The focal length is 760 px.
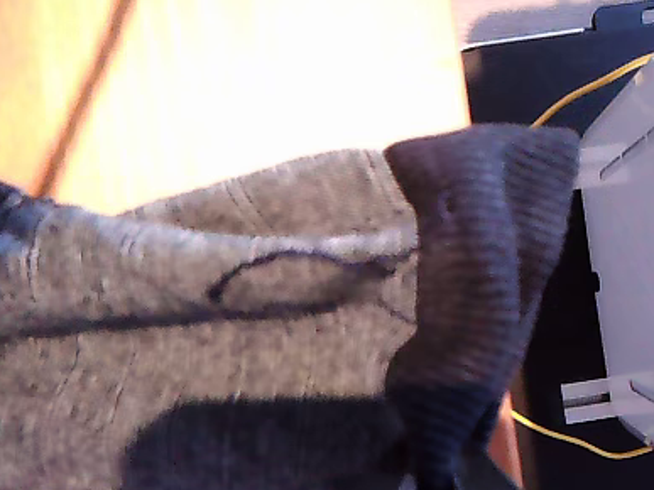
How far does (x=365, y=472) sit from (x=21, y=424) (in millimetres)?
71

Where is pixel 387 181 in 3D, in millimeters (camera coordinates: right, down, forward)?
(11, -12, 144)

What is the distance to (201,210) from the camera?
15.6cm

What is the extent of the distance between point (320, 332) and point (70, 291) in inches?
1.86

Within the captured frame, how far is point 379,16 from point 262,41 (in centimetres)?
2.5

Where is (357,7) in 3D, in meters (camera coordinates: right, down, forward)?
(0.007, -0.051, 0.169)

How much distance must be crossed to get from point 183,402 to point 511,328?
68mm

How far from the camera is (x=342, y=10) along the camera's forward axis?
169mm

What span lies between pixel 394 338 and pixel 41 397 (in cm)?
7.3

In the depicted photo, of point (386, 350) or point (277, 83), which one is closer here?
point (386, 350)

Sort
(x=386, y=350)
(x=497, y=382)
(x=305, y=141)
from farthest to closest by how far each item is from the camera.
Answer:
(x=305, y=141)
(x=386, y=350)
(x=497, y=382)

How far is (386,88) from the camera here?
167 mm

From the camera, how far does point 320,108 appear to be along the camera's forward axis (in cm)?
16.7

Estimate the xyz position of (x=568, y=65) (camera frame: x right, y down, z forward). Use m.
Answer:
(0.255, -0.191, 0.802)

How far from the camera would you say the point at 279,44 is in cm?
16.9

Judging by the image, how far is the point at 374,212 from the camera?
14.5 cm

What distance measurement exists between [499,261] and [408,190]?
0.022 meters

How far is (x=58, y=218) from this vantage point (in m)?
0.154

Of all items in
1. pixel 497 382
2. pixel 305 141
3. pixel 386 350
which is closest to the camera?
pixel 497 382

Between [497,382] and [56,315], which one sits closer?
[497,382]

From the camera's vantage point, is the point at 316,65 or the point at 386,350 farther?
the point at 316,65

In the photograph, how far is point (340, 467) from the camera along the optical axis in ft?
0.467

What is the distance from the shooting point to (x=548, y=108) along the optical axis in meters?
0.790
